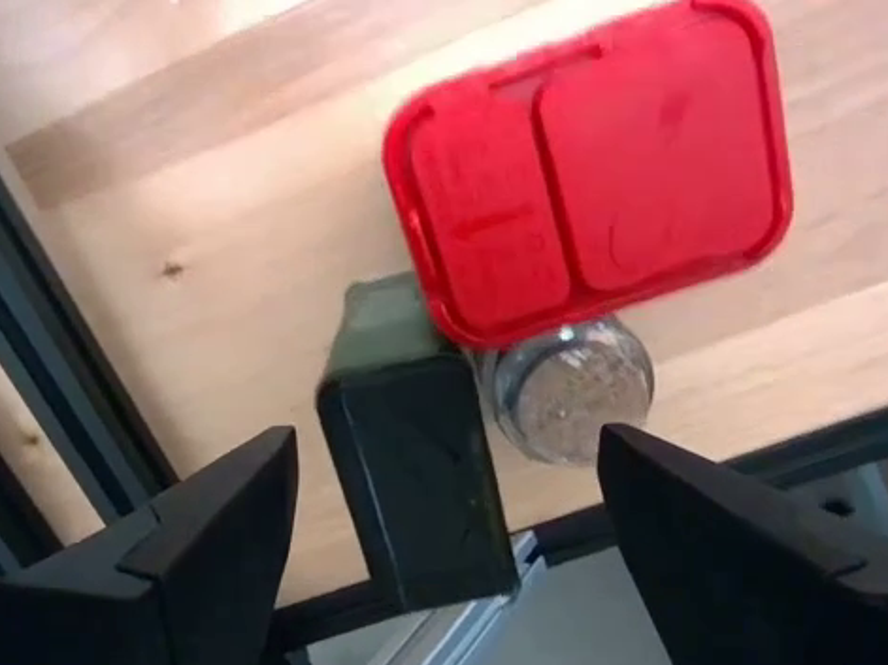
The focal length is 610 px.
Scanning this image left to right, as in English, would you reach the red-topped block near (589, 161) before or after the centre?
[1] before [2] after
[2]
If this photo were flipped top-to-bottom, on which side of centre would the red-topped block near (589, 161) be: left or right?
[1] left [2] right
[2]
